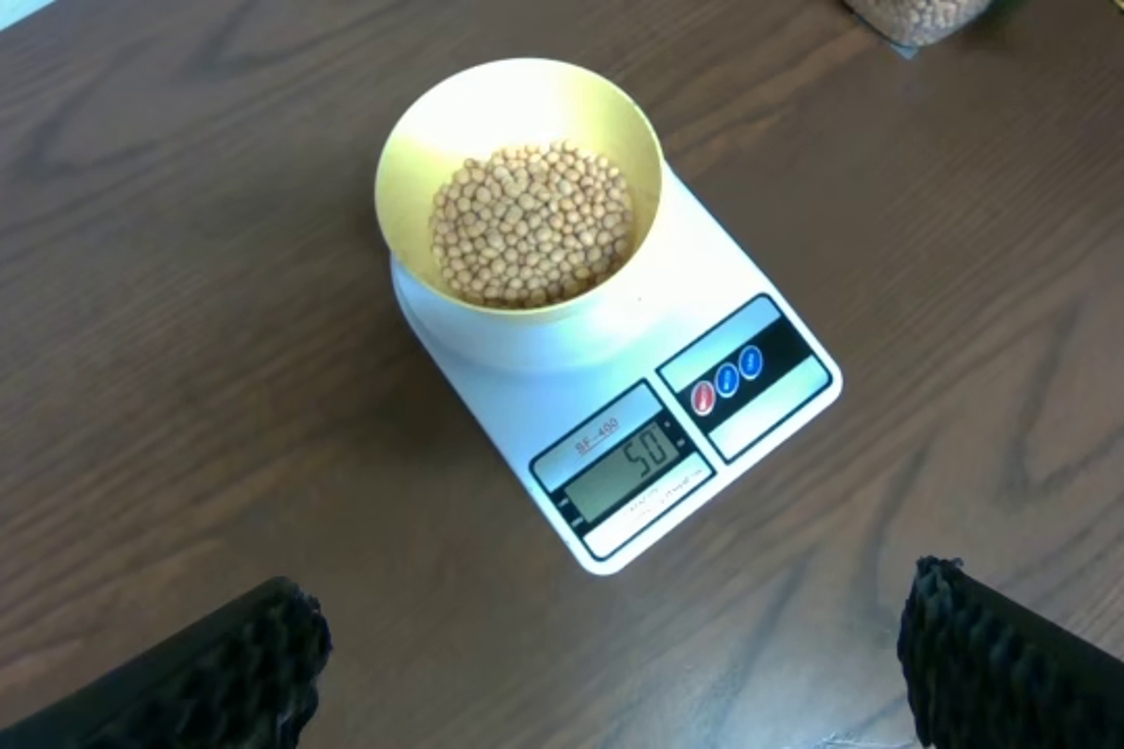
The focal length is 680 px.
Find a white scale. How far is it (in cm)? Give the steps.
Position in the image: (633, 398)
Edge pixels: (487, 429), (736, 243)
Span in the image = √((736 - 487)² + (429 - 243)²) = 311 px
True span ≈ 15.1 cm
Depth = focal length × true span / span in the image = 680 × 15.1 / 311 = 33.0 cm
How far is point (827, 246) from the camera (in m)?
0.359
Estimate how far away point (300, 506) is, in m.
0.321
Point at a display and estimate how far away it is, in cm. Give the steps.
Position in the image: (642, 456)
Edge pixels: (576, 505), (667, 438)
Span in the image = √((667 - 576)² + (505 - 438)²) = 113 px
True span ≈ 5.1 cm
Depth = focal length × true span / span in the image = 680 × 5.1 / 113 = 30.7 cm
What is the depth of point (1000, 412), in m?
0.331
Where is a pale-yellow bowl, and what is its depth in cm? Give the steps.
Position in the image: (517, 102)
Edge pixels: (380, 167), (658, 206)
Span in the image = √((658 - 380)² + (206 - 167)²) = 281 px
True span ≈ 11.8 cm
Depth = focal length × true span / span in the image = 680 × 11.8 / 281 = 28.6 cm
